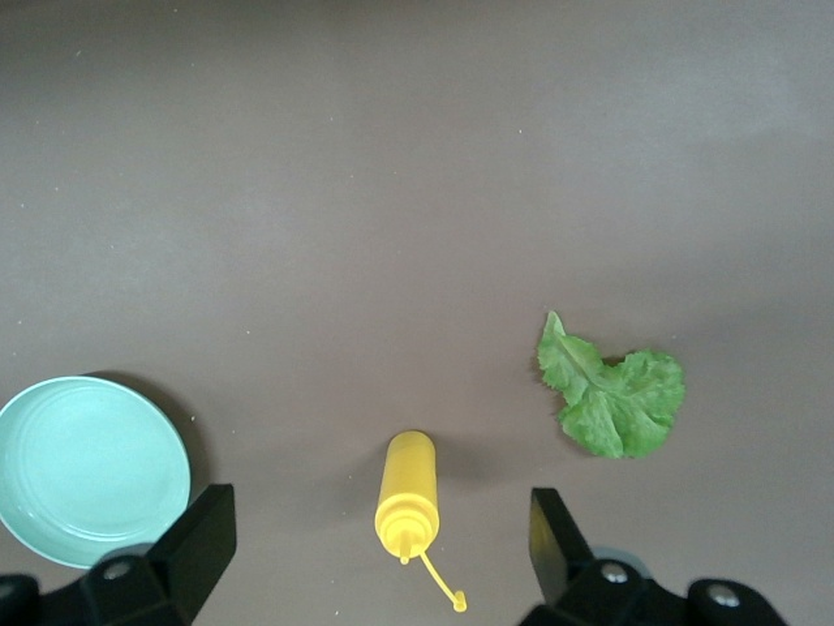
If the lettuce leaf near (618, 414) and the yellow squeeze bottle near (407, 521) are sorted by x with reverse=True, which ends up last, the lettuce leaf near (618, 414) or the yellow squeeze bottle near (407, 521)?
the yellow squeeze bottle

If the yellow squeeze bottle near (407, 521) were moved halfway toward the lettuce leaf near (618, 414), would it then be right of the lettuce leaf near (618, 414) in the camera's view?
no

